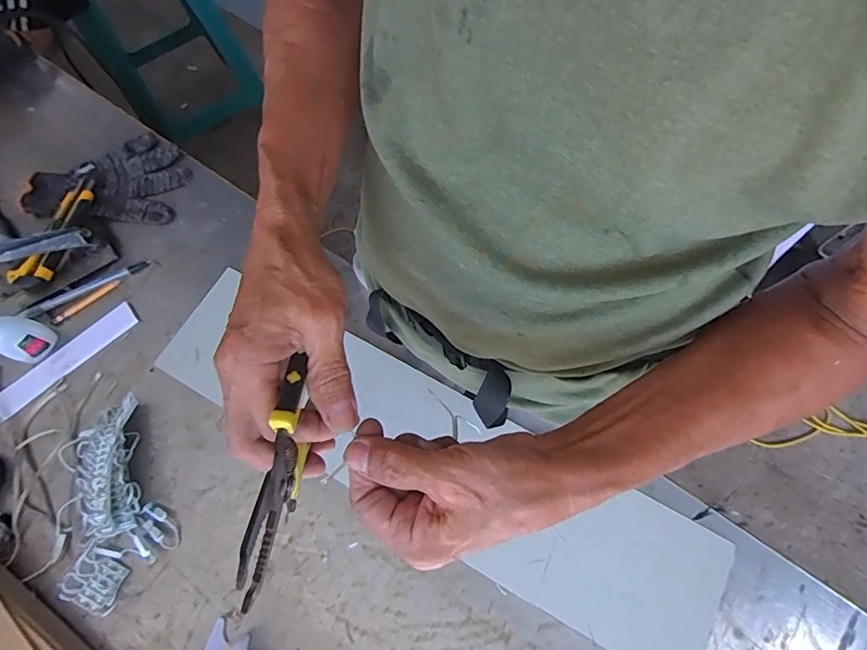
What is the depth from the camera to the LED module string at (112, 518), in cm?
48.2
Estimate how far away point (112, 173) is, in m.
0.627
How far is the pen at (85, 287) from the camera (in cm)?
57.8
